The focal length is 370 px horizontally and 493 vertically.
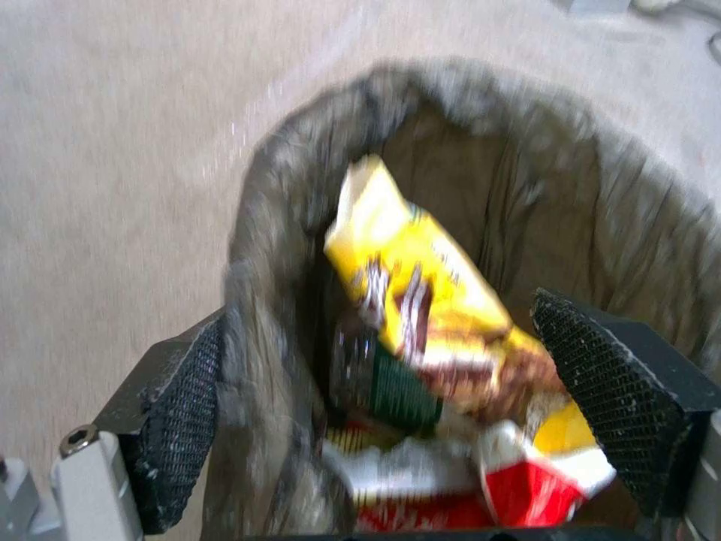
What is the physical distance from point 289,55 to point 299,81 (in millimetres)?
60

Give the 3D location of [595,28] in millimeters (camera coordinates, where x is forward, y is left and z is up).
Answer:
(1044, -683, 533)

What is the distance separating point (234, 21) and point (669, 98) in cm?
105.9

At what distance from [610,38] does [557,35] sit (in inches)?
8.29

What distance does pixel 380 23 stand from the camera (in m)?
0.79

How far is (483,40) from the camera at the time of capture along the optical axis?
85.8cm

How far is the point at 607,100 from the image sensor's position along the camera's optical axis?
845 mm

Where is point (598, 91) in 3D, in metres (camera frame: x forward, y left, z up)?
(0.857, -0.566, 0.325)

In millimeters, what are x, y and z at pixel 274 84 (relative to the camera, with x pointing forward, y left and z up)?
(602, 140, 235)

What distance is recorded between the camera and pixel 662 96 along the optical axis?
92.4 centimetres

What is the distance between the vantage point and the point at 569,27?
3.334ft

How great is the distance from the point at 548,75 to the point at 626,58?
34.4cm

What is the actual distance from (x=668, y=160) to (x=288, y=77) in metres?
0.80

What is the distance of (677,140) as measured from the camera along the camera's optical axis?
833 millimetres

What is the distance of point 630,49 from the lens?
103.1cm

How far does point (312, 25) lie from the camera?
2.353 ft

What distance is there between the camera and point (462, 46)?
2.692ft

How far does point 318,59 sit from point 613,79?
762 millimetres
